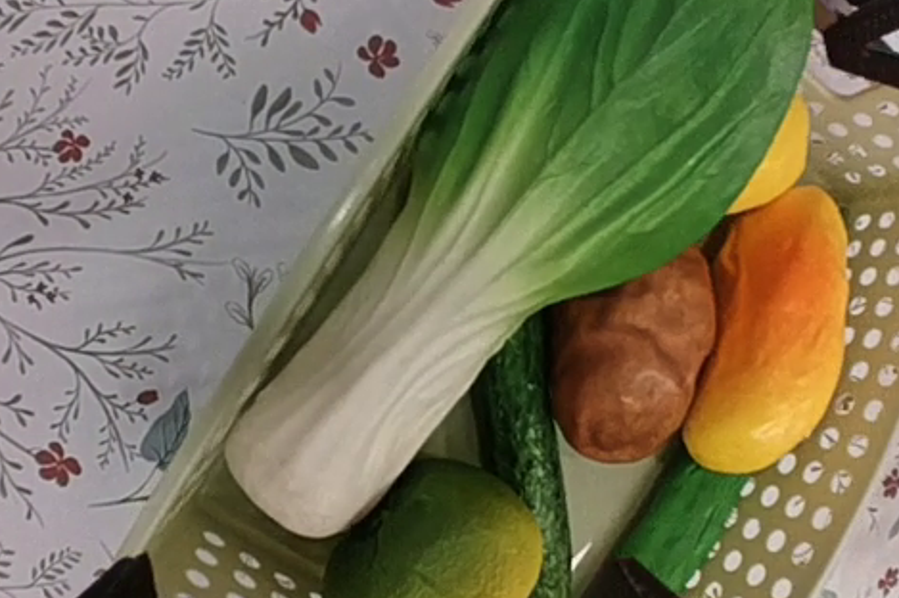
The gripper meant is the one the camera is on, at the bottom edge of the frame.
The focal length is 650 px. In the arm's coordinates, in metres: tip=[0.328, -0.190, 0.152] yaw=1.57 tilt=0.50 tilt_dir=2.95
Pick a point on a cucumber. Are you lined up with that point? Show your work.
Cucumber: at (520, 451)
Where the gripper would land: (347, 465)
Gap right in the picture: about 0.063 m
Gap up in the picture: about -0.008 m (as if seen from straight overhead; perspective puts the point's pixel above the landing spot)
Picture right, in the arm's axes = (cos(yaw), sin(yaw)) = (cos(1.57), sin(1.57)) = (0.001, 1.000)
Picture up, in the arm's axes = (-sin(yaw), cos(yaw)) = (-1.000, 0.001)
Move = gap right * picture right + gap up * picture up = 0.063 * (0.001, 1.000) + (-0.008) * (-1.000, 0.001) = (0.008, 0.063) m
New position = tip + move = (0.328, -0.190) + (0.008, 0.063) = (0.336, -0.127) m
Distance to move = sqrt(0.008^2 + 0.063^2) = 0.064 m
Lined up (within 0.02 m)? 0.064 >= 0.02, so no
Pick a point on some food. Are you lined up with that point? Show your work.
Food: at (426, 581)
Where the gripper would land: (347, 465)
Gap right in the picture: about 0.022 m
Gap up in the picture: about -0.034 m
Picture right, in the arm's axes = (cos(yaw), sin(yaw)) = (cos(1.57), sin(1.57)) = (0.001, 1.000)
Picture up, in the arm's axes = (-sin(yaw), cos(yaw)) = (-1.000, 0.001)
Move = gap right * picture right + gap up * picture up = 0.022 * (0.001, 1.000) + (-0.034) * (-1.000, 0.001) = (0.034, 0.022) m
New position = tip + move = (0.328, -0.190) + (0.034, 0.022) = (0.362, -0.168) m
Distance to move = sqrt(0.034^2 + 0.022^2) = 0.040 m
Lined up (within 0.02 m)? 0.040 >= 0.02, so no
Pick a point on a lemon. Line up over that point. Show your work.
Lemon: at (784, 163)
Where the gripper would land: (347, 465)
Gap right in the picture: about 0.160 m
Gap up in the picture: about 0.093 m
Picture right, in the arm's axes = (cos(yaw), sin(yaw)) = (cos(1.57), sin(1.57)) = (0.001, 1.000)
Picture up, in the arm's axes = (-sin(yaw), cos(yaw)) = (-1.000, 0.001)
Move = gap right * picture right + gap up * picture up = 0.160 * (0.001, 1.000) + 0.093 * (-1.000, 0.001) = (-0.093, 0.160) m
New position = tip + move = (0.328, -0.190) + (-0.093, 0.160) = (0.235, -0.030) m
Distance to move = sqrt((-0.093)^2 + 0.160^2) = 0.185 m
Already lined up (within 0.02 m)? 0.185 >= 0.02, so no
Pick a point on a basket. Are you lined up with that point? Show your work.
Basket: at (238, 579)
Where the gripper would land: (347, 465)
Gap right in the picture: about -0.035 m
Gap up in the picture: about -0.046 m
Picture right, in the arm's axes = (cos(yaw), sin(yaw)) = (cos(1.57), sin(1.57)) = (0.001, 1.000)
Picture up, in the arm's axes = (-sin(yaw), cos(yaw)) = (-1.000, 0.001)
Move = gap right * picture right + gap up * picture up = -0.035 * (0.001, 1.000) + (-0.046) * (-1.000, 0.001) = (0.046, -0.035) m
New position = tip + move = (0.328, -0.190) + (0.046, -0.035) = (0.374, -0.225) m
Distance to move = sqrt(0.046^2 + (-0.035)^2) = 0.058 m
Lined up (within 0.02 m)? 0.058 >= 0.02, so no
